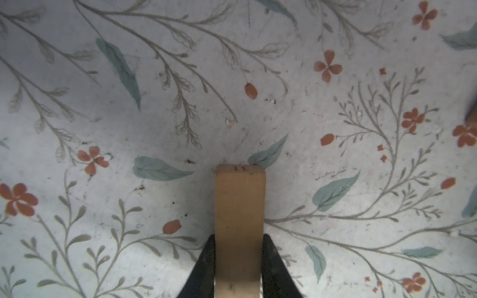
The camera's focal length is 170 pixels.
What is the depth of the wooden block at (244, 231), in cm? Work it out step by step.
Actual span: about 2.5 cm
Edge pixels: (215, 231), (263, 232)
Span in the image = sqrt((263 - 215)^2 + (232 - 231)^2) = 48 px
Depth = focal length * actual span / span in the image = 170 * 2.5 / 48 = 8.9 cm
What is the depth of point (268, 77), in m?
0.088
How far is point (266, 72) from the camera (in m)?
0.087
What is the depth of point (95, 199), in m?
0.093
